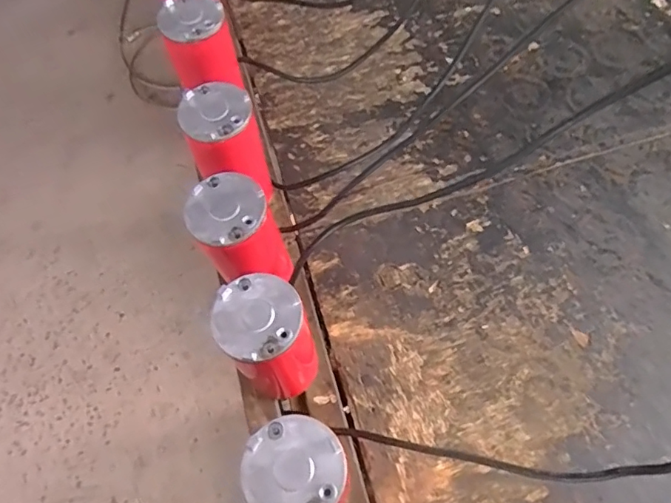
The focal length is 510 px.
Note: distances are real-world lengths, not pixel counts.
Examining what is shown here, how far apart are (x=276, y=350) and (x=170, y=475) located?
107.6 cm

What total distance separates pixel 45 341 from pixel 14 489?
15.58 inches

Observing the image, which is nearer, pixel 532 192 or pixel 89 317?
pixel 532 192

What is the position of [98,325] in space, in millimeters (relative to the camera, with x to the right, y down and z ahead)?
(-686, 213, 1482)

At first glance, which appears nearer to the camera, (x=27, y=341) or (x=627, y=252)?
(x=627, y=252)

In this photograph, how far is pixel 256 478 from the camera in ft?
1.204

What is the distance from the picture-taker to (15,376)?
144.5cm

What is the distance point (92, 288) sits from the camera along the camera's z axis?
1539 mm

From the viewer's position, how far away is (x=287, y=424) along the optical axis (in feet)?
1.260

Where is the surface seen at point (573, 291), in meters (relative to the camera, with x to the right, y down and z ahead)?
(0.280, 0.047, 0.601)

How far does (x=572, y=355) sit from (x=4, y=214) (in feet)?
5.688

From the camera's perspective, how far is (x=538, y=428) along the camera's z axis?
534 millimetres

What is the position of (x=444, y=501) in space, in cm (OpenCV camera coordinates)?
(10.8, 24.7, 50.5)

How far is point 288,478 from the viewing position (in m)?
0.368

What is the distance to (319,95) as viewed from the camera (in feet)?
2.513

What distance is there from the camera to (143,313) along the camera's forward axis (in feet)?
4.890

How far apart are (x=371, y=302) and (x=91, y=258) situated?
125.6 cm

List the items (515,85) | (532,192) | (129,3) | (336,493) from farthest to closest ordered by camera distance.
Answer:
1. (129,3)
2. (515,85)
3. (532,192)
4. (336,493)

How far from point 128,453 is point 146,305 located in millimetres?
404

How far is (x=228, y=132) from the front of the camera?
1.709 ft

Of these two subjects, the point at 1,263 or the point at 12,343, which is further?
the point at 1,263

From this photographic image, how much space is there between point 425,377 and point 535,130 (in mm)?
388

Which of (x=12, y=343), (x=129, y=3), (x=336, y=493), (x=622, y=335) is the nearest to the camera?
(x=336, y=493)
